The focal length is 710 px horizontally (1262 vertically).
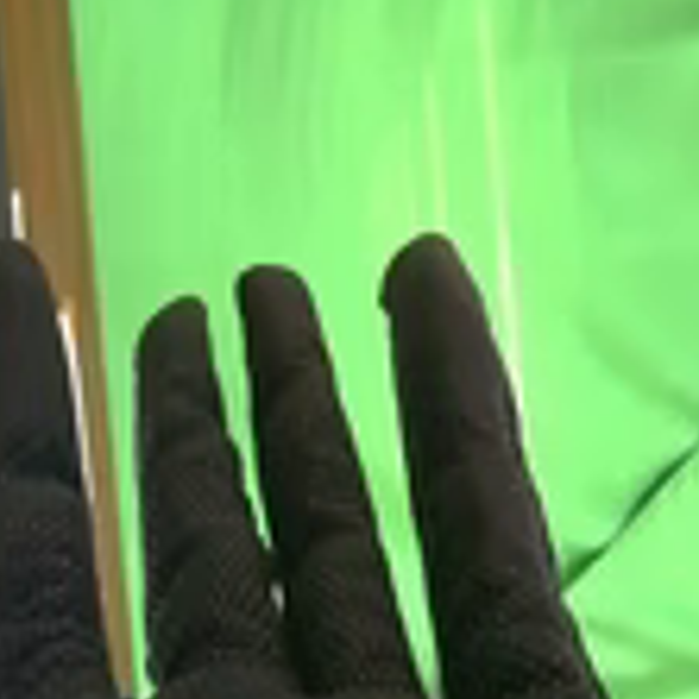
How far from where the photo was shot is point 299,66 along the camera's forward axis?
49.43 inches

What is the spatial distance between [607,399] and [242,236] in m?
0.657

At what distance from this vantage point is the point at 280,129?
1.256 m

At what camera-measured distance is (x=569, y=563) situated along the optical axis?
1.281 meters

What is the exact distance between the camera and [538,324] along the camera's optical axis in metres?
1.256

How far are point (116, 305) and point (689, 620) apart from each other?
107.2 cm

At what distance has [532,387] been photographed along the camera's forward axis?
1258 mm

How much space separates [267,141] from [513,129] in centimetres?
43.5

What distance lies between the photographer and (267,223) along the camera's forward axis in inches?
49.63

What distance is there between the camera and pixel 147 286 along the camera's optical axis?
49.74 inches

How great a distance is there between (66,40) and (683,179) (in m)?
1.128

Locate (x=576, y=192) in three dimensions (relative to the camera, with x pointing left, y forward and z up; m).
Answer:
(-0.395, 1.259, 0.157)

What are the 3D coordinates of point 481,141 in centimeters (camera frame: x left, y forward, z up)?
(-23.2, 126.0, 20.8)

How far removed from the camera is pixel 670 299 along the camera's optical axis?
1.254 m

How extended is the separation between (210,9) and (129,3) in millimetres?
149

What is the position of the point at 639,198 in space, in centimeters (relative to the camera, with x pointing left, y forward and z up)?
(-50.4, 125.9, 15.0)

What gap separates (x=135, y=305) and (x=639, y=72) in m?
0.929

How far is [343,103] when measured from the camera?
1.257 meters
